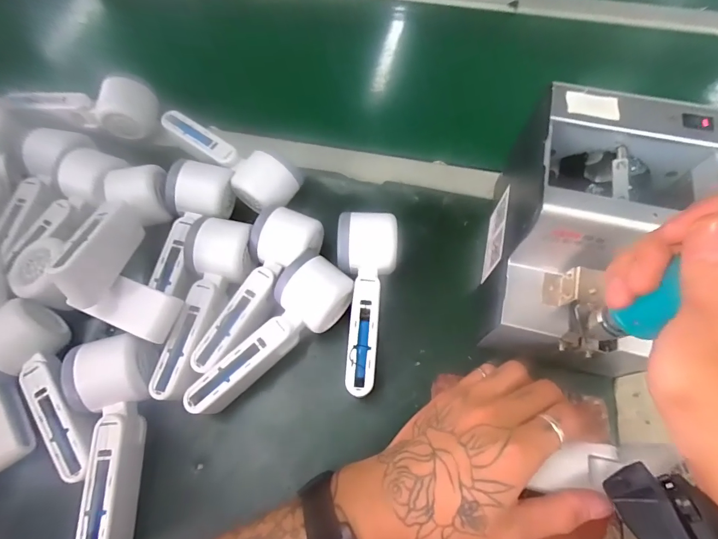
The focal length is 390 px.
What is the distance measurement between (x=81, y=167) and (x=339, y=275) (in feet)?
0.961

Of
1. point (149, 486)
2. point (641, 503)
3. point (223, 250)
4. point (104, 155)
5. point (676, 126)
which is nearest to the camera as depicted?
point (641, 503)

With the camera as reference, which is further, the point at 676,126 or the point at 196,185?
the point at 196,185

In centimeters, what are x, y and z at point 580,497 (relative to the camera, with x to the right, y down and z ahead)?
(13.8, 14.2, 24.1)

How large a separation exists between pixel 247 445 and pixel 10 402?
0.647 ft

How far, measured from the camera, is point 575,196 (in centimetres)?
25.2

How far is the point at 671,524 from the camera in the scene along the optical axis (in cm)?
21.0

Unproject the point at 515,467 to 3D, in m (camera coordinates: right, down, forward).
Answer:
(0.091, 0.115, 0.226)

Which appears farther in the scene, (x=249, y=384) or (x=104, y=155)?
(x=104, y=155)

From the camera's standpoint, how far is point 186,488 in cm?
31.8

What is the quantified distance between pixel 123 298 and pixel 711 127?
46.1 centimetres

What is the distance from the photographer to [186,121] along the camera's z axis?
413 mm

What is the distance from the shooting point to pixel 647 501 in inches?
8.42

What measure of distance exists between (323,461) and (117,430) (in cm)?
16.6

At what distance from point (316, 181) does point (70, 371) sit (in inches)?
10.89

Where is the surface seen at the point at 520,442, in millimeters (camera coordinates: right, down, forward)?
(96, 103, 231)

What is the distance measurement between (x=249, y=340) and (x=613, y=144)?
322 mm

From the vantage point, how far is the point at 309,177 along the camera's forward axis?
0.416 meters

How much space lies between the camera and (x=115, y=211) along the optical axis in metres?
0.339

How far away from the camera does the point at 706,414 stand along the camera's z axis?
178 mm

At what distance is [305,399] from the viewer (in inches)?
14.02

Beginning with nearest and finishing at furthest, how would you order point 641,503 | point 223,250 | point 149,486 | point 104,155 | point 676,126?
point 641,503 < point 676,126 < point 149,486 < point 223,250 < point 104,155

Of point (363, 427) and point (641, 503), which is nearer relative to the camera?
point (641, 503)
